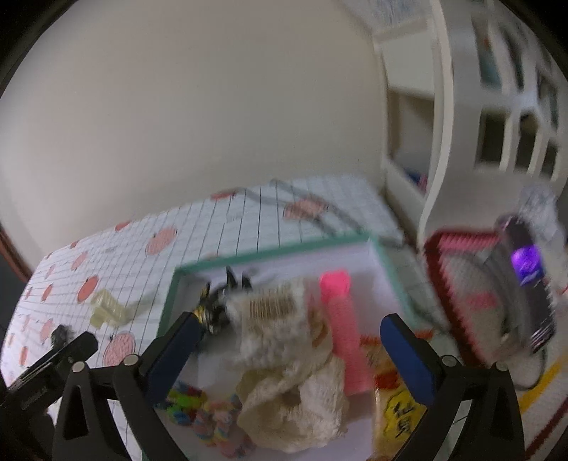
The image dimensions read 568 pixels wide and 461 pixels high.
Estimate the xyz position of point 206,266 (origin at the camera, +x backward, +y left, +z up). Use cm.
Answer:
(-24.0, 9.4, -1.9)

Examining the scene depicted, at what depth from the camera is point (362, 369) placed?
0.130m

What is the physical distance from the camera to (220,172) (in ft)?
1.483

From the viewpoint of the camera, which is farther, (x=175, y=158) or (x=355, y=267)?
(x=175, y=158)

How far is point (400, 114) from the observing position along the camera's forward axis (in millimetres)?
364

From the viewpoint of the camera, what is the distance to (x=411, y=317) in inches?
5.89

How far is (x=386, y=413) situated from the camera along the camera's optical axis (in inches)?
3.85

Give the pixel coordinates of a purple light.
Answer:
(529, 270)

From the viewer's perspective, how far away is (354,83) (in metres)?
0.322

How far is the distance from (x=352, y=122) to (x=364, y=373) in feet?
1.440

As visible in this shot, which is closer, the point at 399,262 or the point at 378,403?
the point at 378,403

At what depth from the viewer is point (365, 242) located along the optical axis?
0.750 feet

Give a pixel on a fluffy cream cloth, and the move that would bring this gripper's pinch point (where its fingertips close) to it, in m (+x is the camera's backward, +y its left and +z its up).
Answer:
(291, 375), offset (0.008, -0.001, -0.043)

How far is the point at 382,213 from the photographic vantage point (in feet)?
0.958

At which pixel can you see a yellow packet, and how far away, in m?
(397,414), 0.094 m

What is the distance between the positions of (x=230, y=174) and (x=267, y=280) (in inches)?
12.58

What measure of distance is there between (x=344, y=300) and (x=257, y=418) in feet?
0.382

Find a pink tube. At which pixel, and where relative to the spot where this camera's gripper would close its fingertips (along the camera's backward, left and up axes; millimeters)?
[342,326], offset (-29, -41, -23)

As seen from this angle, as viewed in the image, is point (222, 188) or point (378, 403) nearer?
point (378, 403)

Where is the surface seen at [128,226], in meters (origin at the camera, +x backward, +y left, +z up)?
(-0.418, 0.380, 0.057)

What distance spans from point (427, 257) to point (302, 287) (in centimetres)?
16.0
